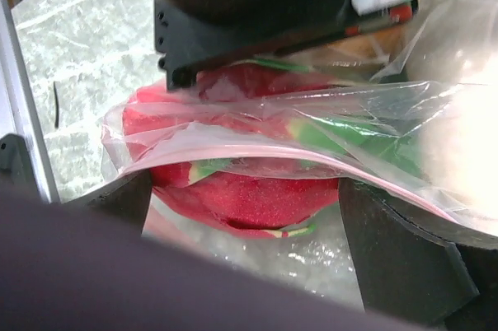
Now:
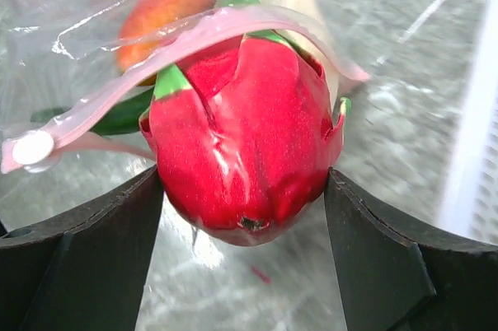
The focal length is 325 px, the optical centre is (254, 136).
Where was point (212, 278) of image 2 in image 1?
out of view
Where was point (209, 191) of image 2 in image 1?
moved
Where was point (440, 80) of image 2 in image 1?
out of view
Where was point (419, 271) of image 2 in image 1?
on the gripper
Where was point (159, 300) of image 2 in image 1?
out of view
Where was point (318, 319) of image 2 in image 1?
out of view
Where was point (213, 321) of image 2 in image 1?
out of view
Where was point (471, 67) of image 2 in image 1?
out of view
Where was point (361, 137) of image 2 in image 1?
out of view
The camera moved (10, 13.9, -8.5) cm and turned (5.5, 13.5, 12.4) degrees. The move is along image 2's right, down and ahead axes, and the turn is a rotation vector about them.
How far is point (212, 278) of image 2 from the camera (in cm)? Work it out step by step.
In image 1: out of view, so can't triangulate
Depth by eye: about 22.7 cm
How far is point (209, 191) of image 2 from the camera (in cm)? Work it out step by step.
In image 1: it moved, so can't triangulate
Depth by eye: about 11.3 cm
